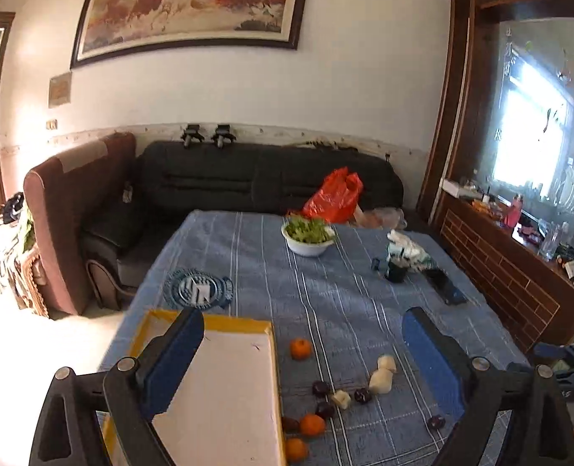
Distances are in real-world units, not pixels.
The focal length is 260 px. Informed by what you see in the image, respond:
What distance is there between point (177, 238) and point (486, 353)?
0.82 metres

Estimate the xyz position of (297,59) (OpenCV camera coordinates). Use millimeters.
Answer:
(51, -1197, 1492)

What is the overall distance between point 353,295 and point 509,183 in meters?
1.60

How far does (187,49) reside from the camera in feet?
4.55

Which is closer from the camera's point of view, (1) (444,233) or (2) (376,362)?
(2) (376,362)

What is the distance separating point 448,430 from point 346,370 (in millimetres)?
216

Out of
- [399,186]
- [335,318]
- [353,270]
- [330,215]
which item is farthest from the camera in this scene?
[399,186]

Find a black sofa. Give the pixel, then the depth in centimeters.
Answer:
(263, 180), 159.5 centimeters

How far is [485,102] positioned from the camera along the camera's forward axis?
1159 millimetres

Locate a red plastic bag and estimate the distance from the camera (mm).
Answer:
(334, 197), 1292 mm

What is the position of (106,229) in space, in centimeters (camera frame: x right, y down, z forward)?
(-97.2, -2.4, 113.9)

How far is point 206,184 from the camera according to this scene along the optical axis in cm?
156.7

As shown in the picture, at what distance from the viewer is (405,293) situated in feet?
1.90

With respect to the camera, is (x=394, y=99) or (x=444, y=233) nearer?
(x=444, y=233)

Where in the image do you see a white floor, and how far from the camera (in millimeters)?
(229, 394), 323 millimeters

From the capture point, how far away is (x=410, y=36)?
1376mm

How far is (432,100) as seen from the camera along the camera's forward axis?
1635mm

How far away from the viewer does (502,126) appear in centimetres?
118.5

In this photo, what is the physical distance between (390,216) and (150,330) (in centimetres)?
143.2

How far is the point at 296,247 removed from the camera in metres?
0.69
